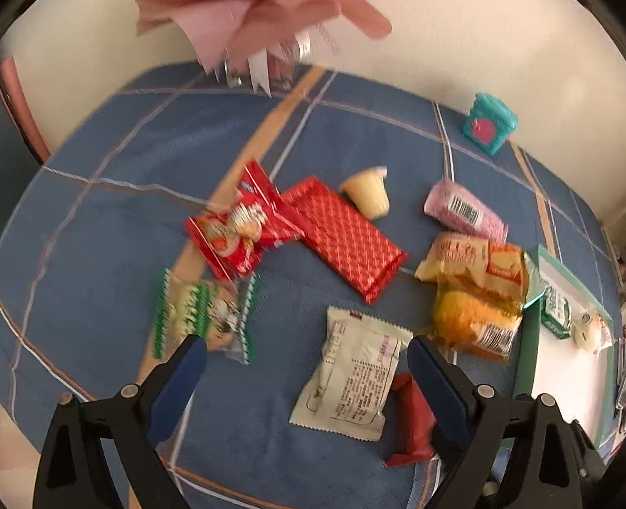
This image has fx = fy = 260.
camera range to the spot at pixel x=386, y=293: 19.9cm
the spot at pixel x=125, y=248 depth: 18.7cm
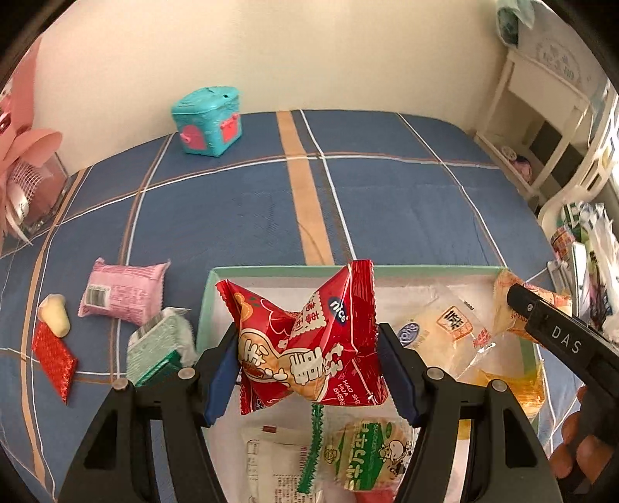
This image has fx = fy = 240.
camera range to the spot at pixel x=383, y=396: 9.6cm
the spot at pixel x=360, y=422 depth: 11.9cm
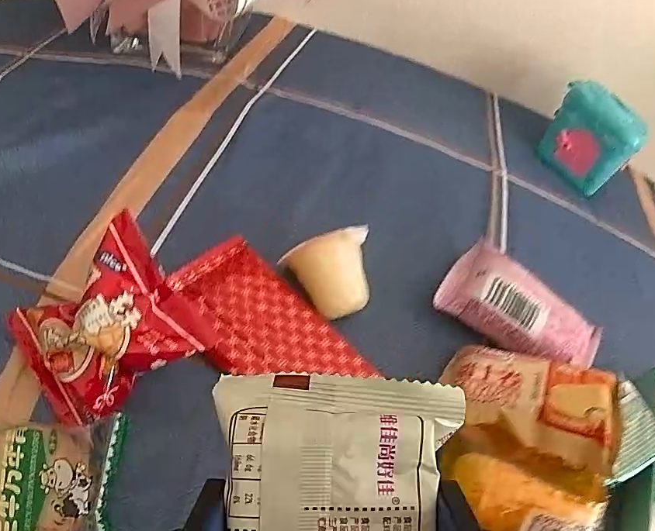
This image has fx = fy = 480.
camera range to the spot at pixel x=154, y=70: 35.4cm
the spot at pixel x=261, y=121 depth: 33.3cm
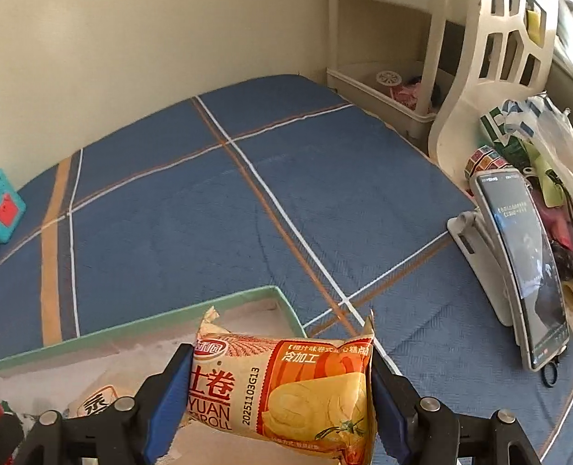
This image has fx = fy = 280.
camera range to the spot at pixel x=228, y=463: 12.1cm
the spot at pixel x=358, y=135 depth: 31.9cm
